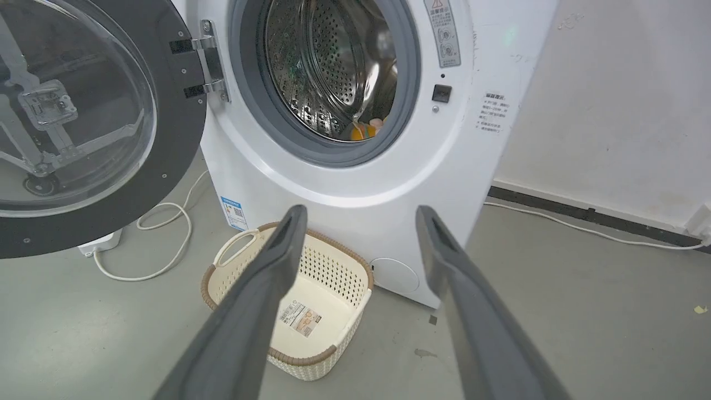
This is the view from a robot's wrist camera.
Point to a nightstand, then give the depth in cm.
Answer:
No nightstand in view, so I can't say.
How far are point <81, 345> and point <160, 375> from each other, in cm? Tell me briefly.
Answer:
Just about 21.5 centimeters.
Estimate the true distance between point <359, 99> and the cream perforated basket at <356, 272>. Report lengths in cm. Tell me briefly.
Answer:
About 52.1 centimeters, straight-line.
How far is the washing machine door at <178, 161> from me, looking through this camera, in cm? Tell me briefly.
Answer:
50.0 centimeters, roughly.
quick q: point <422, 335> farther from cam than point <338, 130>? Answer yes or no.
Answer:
No
